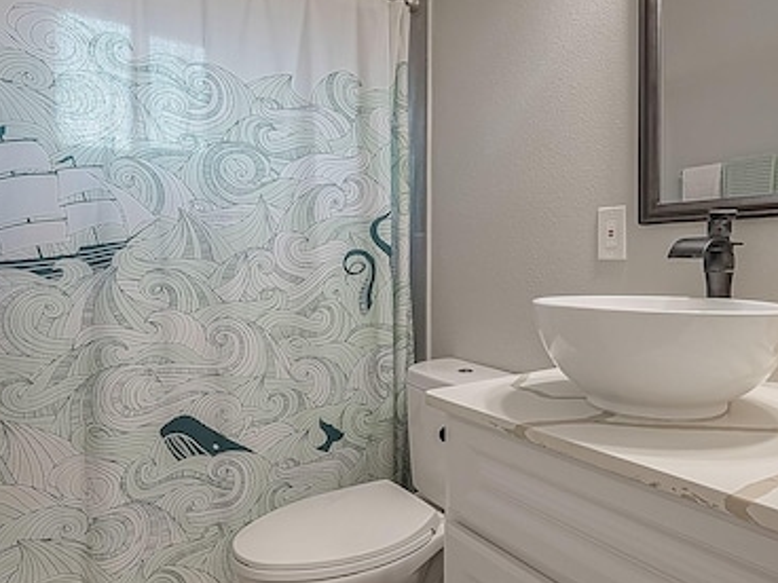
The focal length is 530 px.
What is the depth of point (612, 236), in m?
1.17
